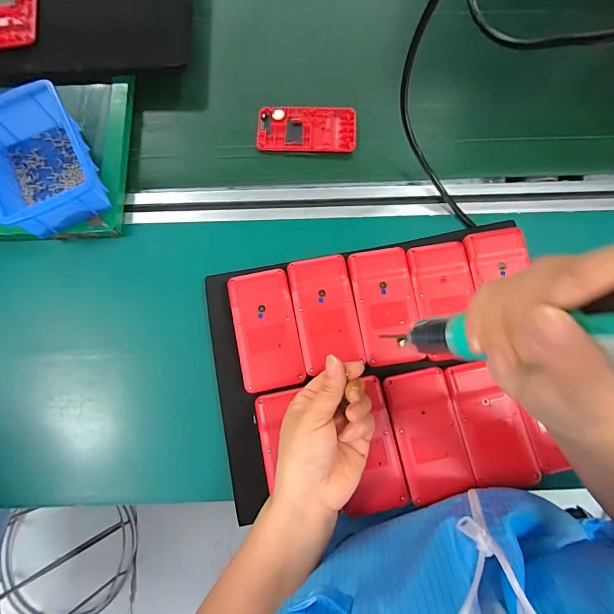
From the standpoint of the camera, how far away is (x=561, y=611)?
0.688 feet

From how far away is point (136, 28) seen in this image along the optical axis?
1.591ft

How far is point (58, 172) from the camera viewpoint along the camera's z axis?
0.426 m

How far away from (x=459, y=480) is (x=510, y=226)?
0.897ft

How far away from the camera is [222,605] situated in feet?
0.947

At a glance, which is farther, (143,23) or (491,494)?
(143,23)

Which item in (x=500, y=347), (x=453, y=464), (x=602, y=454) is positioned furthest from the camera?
(x=453, y=464)

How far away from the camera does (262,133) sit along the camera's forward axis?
456mm

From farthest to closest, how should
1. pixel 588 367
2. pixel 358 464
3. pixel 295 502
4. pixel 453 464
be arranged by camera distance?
pixel 453 464, pixel 358 464, pixel 295 502, pixel 588 367

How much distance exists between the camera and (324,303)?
1.259 ft

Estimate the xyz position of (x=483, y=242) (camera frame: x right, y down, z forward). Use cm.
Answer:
(18.7, -6.8, 39.5)

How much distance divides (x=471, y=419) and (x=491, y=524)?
13.5cm

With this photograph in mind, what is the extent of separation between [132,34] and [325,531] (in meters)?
0.612

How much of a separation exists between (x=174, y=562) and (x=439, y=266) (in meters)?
1.160

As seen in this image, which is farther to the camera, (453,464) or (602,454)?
(453,464)

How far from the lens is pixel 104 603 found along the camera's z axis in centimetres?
96.9

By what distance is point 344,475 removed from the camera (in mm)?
287

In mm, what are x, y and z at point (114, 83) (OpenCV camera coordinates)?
(-240, -278, 463)

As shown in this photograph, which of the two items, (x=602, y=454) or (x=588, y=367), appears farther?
(x=602, y=454)

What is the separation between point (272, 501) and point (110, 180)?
0.385 metres

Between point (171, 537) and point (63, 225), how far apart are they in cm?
102.4

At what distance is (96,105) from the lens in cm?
45.3

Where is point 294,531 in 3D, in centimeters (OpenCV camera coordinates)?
(-0.9, 16.4, 27.1)
